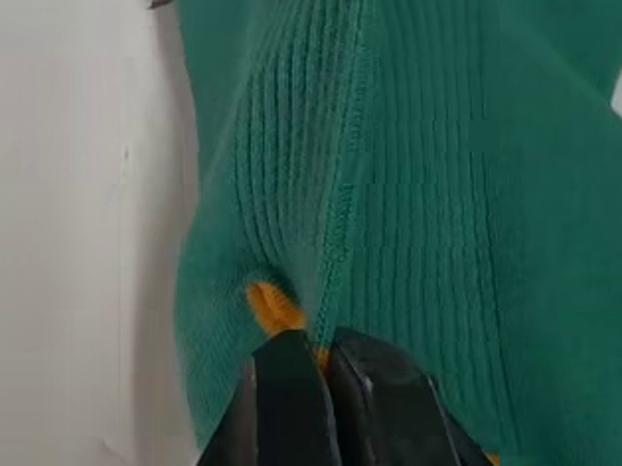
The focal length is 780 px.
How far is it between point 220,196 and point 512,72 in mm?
115

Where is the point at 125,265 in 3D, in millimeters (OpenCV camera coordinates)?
(-44, 8, 183)

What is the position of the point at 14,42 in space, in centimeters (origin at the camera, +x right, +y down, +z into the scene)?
(-7.9, -5.1, 20.4)

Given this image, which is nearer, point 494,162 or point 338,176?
point 338,176

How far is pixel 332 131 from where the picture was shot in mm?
107

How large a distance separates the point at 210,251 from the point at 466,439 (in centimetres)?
5.9

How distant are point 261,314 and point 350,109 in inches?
1.22

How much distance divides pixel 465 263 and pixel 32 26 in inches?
5.10

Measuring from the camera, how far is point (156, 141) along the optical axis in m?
0.199

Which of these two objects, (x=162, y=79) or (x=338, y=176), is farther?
(x=162, y=79)

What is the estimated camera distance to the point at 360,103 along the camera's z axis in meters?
0.109

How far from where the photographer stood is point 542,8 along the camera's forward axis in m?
0.226

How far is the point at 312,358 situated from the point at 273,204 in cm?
3.3

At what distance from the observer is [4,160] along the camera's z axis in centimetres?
18.9

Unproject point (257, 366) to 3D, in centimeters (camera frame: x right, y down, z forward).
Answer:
(-0.5, 1.4, 7.9)

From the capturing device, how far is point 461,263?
173 millimetres

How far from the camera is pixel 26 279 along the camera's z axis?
17.7 cm

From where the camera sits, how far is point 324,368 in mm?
87

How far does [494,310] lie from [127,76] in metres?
0.112

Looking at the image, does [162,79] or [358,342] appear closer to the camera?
[358,342]

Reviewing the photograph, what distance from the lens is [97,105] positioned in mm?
200
